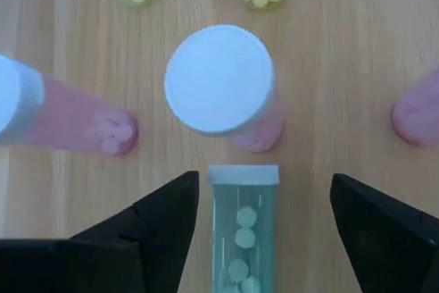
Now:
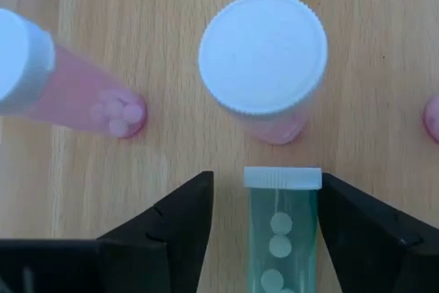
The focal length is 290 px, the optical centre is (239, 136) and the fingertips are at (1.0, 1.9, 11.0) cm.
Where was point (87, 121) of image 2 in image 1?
[82, 142]
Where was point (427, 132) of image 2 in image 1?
[396, 132]
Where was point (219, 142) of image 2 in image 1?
[205, 151]
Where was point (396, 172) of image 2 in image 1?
[370, 171]
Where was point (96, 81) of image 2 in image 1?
[88, 107]
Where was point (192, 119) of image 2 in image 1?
[179, 132]
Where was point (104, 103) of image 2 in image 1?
[97, 125]
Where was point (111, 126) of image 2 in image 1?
[104, 145]
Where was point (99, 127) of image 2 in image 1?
[93, 147]
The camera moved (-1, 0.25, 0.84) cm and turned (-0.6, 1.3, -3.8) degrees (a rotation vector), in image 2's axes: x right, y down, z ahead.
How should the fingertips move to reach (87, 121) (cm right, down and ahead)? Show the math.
Same point in image 1: (82, 142)
Lens distortion: small
Without the rotation = (82, 142) rotated by (0.6, -1.3, 3.8) degrees = (73, 128)
Parallax in x = 73 - 87 = -14 px
Pixels from centre = 73 - 239 = -166 px
Depth = (focal length * move right - pixels from centre * move ahead) / parallax = (290 * (-1) - (-166) * 0.84) / (-14) = (-290 - (-139.44)) / (-14) = -150.56 / (-14) = 10.8 cm
Right of the camera = (x - centre x) * depth / focal length = (87 - 239) * 10.8 / 290 = -5.7 cm
Down from the camera = (y - centre y) * depth / focal length = (121 - 136) * 10.8 / 290 = -0.6 cm
Offset = (right, down, depth) - fingertips = (-5.7, -0.6, 10.8) - (1.0, 1.9, 11.0) = (-6.7, -2.5, -0.2) cm
If I closed now, would that point be between the fingertips? no
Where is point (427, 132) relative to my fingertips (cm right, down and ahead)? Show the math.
Same point in image 1: (396, 132)
Lens distortion: small
Without the rotation = (396, 132) rotated by (0.6, -1.3, 3.8) degrees = (388, 139)
Parallax in x = 388 - 427 = -39 px
Pixels from centre = 388 - 239 = 149 px
Depth = (focal length * move right - pixels from centre * move ahead) / parallax = (290 * (-1) - 149 * 0.84) / (-39) = (-290 - 125.16) / (-39) = -415.16 / (-39) = 10.6 cm
Right of the camera = (x - centre x) * depth / focal length = (427 - 239) * 10.6 / 290 = 6.9 cm
Down from the camera = (y - centre y) * depth / focal length = (132 - 136) * 10.6 / 290 = -0.1 cm
Offset = (right, down, depth) - fingertips = (6.9, -0.1, 10.6) - (1.0, 1.9, 11.0) = (5.9, -2.0, -0.4) cm
If I closed now, would that point be between the fingertips? no
